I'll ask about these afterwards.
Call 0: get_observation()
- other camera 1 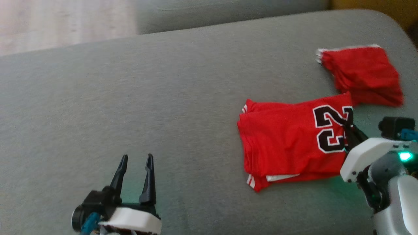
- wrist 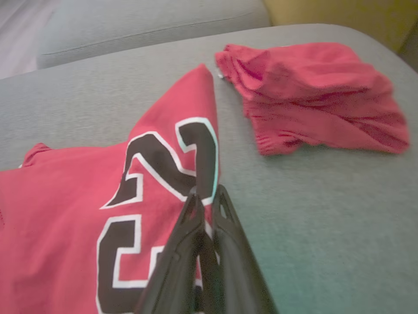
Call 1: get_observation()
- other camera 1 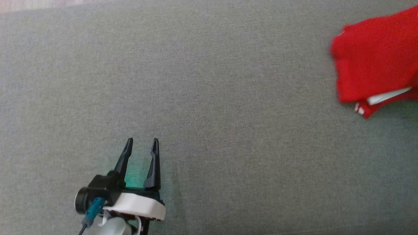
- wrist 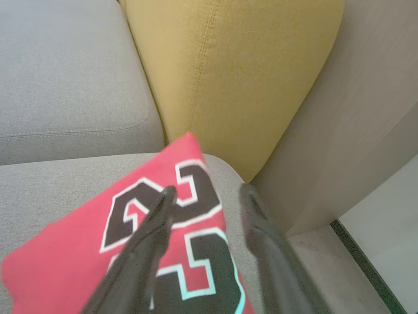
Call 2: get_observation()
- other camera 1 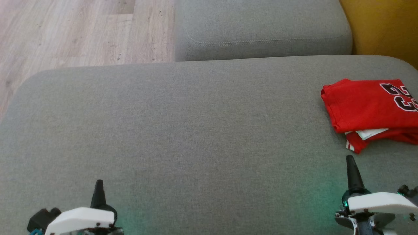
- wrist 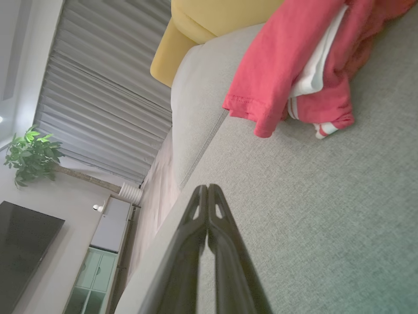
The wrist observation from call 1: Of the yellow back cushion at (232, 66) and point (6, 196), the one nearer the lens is point (6, 196).
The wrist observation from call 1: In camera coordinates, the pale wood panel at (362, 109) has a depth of 43 cm.
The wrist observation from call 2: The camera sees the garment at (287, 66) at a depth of 17 cm.
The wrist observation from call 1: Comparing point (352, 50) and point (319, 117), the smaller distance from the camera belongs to point (352, 50).
